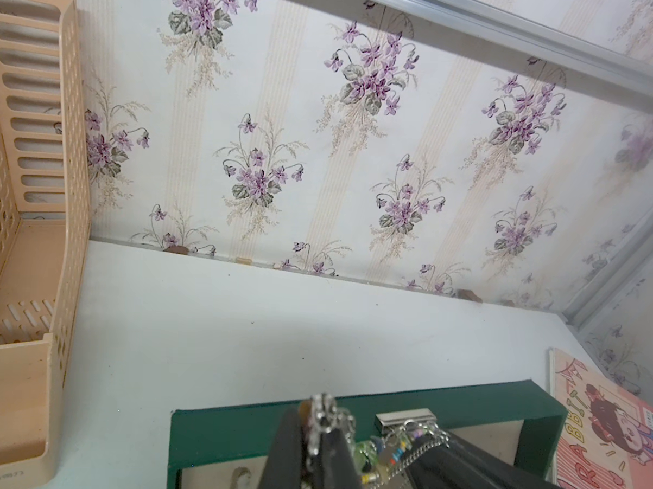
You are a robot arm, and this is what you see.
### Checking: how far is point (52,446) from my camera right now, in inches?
I'd say 11.5 in.

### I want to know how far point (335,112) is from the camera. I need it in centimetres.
Maybe 48.2 cm.

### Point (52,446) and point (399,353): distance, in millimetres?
~393 mm

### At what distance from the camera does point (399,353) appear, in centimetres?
The depth is 52.4 cm.

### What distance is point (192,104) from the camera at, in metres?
Close to 0.450 m.

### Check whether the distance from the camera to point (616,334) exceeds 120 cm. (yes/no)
no

